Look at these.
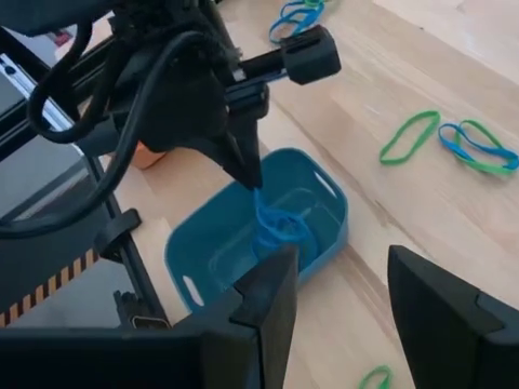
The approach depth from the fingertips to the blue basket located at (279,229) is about 20.7 cm.
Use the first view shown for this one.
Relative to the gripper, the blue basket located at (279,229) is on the left.
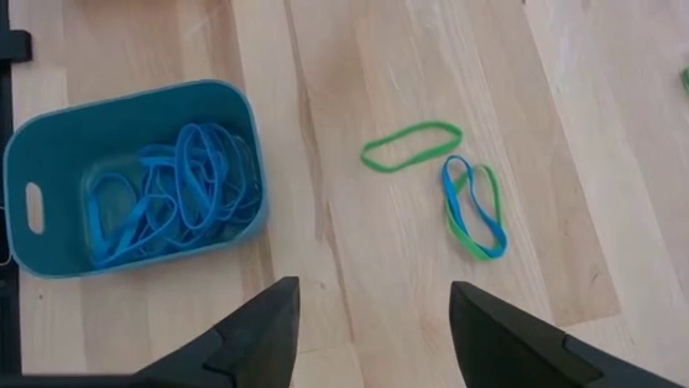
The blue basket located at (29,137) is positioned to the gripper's left.
